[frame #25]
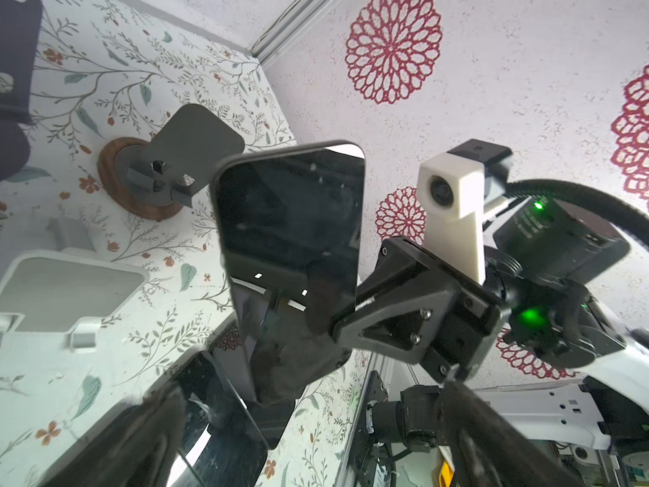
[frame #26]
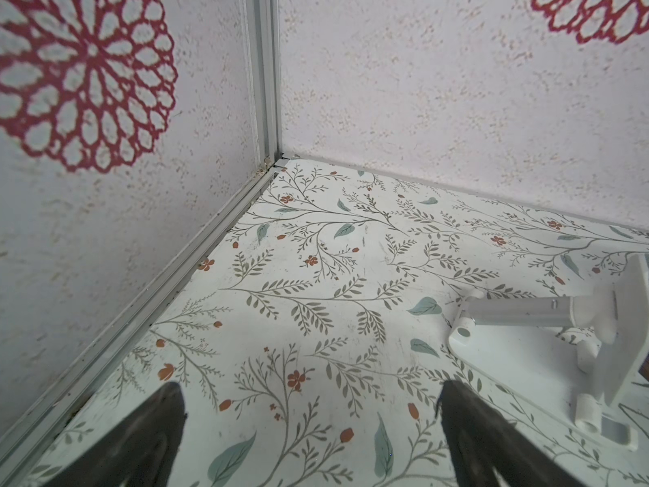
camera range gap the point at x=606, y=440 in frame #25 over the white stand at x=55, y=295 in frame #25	198 mm
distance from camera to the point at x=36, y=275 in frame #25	145 mm
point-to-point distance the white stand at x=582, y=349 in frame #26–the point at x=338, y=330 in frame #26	184 mm
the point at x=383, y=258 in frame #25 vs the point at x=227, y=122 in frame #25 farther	the point at x=227, y=122 in frame #25
